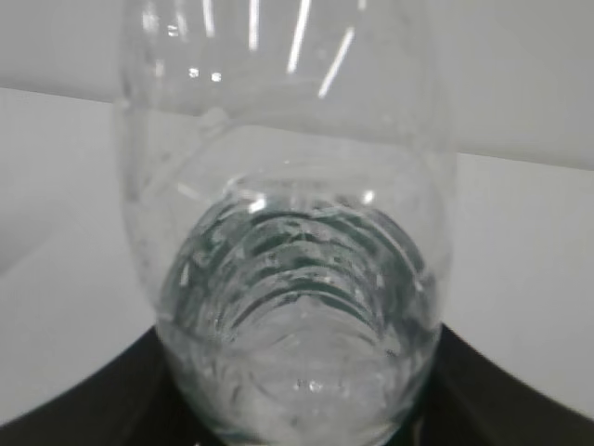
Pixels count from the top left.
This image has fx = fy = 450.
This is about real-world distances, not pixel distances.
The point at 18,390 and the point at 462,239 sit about 29.5 cm from each other.
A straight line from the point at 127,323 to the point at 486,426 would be 25.1 cm long.
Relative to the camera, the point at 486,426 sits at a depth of 6.2 cm.
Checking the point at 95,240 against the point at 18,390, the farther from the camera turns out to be the point at 95,240.
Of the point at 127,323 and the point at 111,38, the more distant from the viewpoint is the point at 111,38.
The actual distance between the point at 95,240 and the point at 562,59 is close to 39.6 cm.
